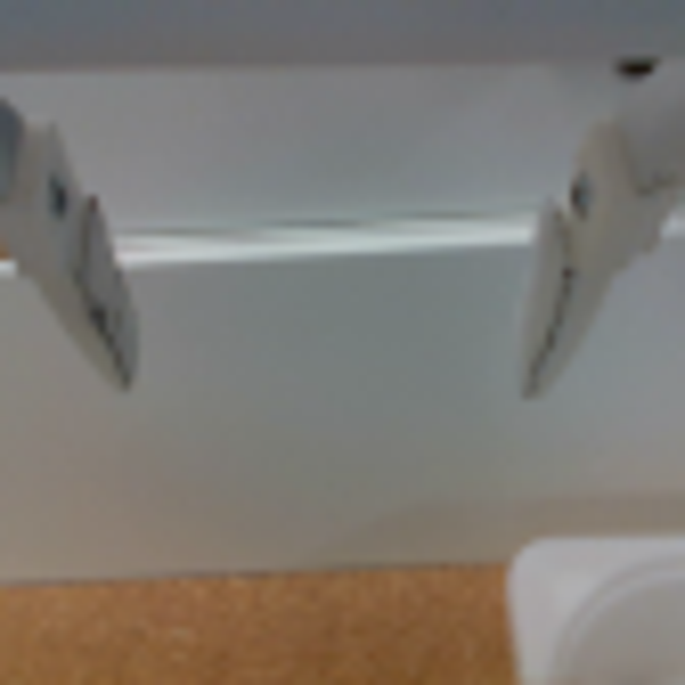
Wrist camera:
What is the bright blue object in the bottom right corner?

The object in the bottom right corner is white, not blue, and has rounded corners with a curved shape on it.

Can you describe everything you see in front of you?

My two pale gripper fingers reach in from the left and right with a gap between them. Behind them is a plain greyish surface crossed by a bright, nearly horizontal strip. Along the bottom is a speckled brown surface, with part of a white, round-cornered object at the right.

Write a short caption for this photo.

Two pale gripper fingers held open in front of a plain grey panel.

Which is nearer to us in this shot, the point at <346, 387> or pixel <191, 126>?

Pixel <191, 126> is closest.

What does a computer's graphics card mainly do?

It renders the images and video that are shown on the display.

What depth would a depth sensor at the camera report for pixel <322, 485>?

The depth is 49.2 cm.

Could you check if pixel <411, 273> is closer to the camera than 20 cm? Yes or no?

no

